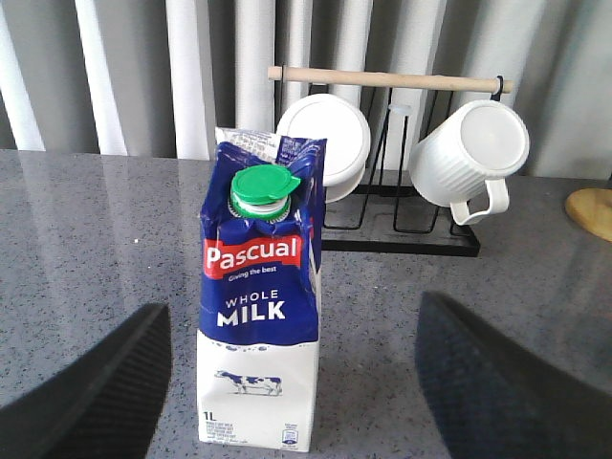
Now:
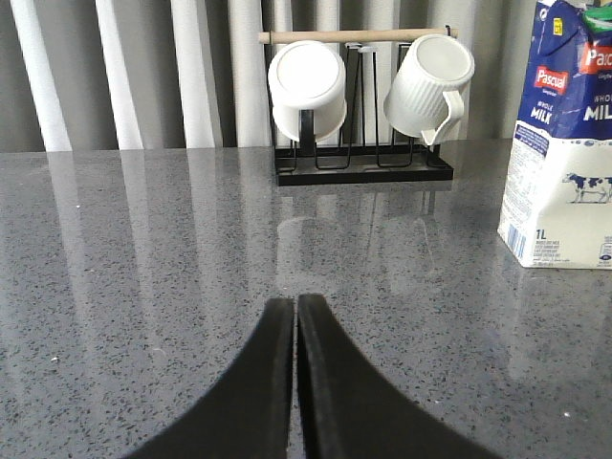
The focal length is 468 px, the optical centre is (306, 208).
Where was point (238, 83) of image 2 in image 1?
[241, 93]
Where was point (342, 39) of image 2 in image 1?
[370, 83]
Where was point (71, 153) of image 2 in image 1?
[43, 154]
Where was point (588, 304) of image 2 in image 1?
out of view
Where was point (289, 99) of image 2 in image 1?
hidden
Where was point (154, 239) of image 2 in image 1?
hidden
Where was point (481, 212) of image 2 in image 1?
[509, 329]
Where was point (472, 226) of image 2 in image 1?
hidden
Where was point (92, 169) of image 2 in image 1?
[66, 193]
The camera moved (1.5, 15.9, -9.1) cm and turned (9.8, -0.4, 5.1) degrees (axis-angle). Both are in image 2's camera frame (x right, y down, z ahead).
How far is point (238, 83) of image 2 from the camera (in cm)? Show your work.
Same point in image 1: (241, 93)
Lens distortion: small
With the camera's turn undone = (241, 93) rotated by (-9.8, 0.4, -5.1) degrees = (240, 181)
Shift in y = 181 - 83 = 98 px
Pixels from centre = 181 - 208 = -27 px
Depth = (focal length × move down - pixels from centre × move ahead) / shift = (468 × 15.9 - (-27) × (-9.1)) / 98 = (7441.2 - 245.7) / 98 = 7195.5 / 98 = 73.4 cm
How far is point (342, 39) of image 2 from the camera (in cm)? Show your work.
Same point in image 1: (370, 83)
Lens distortion: small
With the camera's turn undone = (370, 83) rotated by (-9.8, 0.4, -5.1) degrees = (364, 160)
Shift in y = 160 - 39 = 121 px
Pixels from centre = 160 - 208 = -48 px
Depth = (focal length × move down - pixels from centre × move ahead) / shift = (468 × 15.9 - (-48) × (-9.1)) / 121 = (7441.2 - 436.8) / 121 = 7004.4 / 121 = 57.9 cm
